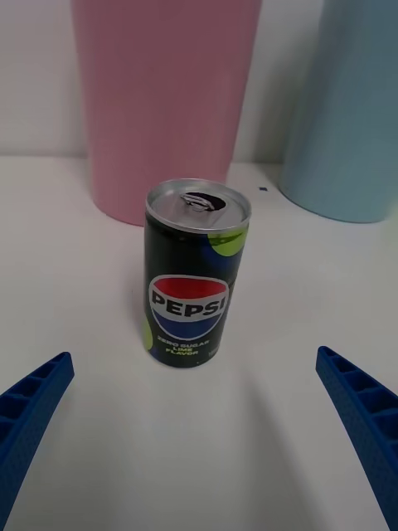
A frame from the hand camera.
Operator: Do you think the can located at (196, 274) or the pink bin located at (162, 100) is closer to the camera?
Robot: The can, I think.
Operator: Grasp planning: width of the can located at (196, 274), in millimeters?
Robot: Around 48mm, I'd say.
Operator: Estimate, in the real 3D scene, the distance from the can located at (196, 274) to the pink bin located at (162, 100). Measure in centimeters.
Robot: Around 16.8cm.
